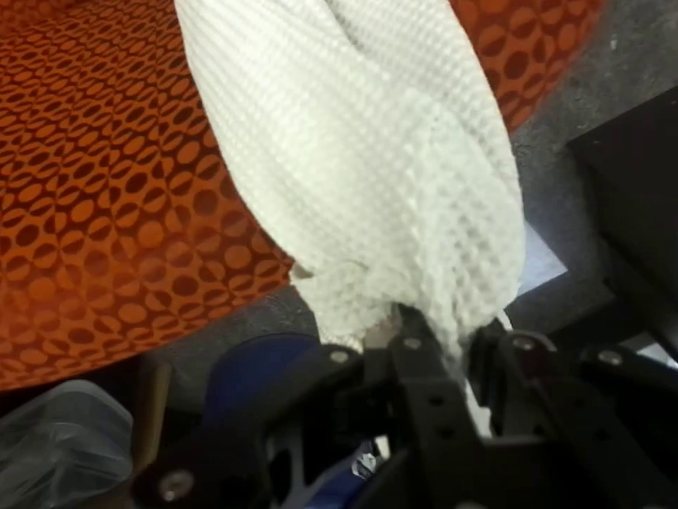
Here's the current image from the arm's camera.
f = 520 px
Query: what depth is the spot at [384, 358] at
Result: ~13 cm
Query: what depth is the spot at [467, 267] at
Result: ~14 cm
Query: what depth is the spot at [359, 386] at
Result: ~12 cm
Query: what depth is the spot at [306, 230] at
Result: ~16 cm
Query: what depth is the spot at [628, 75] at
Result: ~129 cm
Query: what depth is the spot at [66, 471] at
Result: ~118 cm
